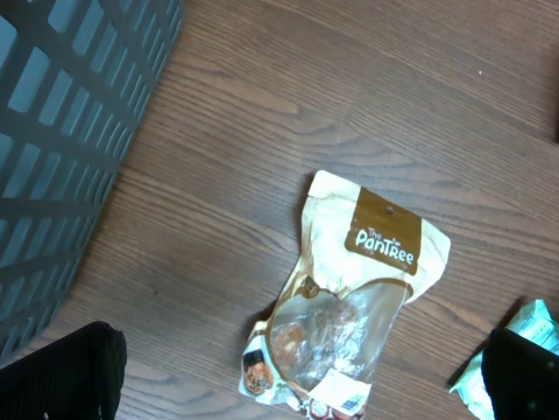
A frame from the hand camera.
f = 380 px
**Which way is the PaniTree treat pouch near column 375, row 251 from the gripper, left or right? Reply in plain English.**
Should be right.

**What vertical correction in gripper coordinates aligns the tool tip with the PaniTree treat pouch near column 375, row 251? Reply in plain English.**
Move 4.1 in down.

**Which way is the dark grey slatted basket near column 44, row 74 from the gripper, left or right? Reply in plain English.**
Should be left.

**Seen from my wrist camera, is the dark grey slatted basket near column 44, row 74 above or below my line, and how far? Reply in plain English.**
Approximately 2.1 in up.

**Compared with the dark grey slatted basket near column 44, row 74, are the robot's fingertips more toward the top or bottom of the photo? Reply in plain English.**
The robot's fingertips are nearer the bottom of the photo than the dark grey slatted basket near column 44, row 74.

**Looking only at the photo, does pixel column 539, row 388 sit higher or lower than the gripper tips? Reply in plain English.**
In the photo, pixel column 539, row 388 appears lower than the gripper tips.

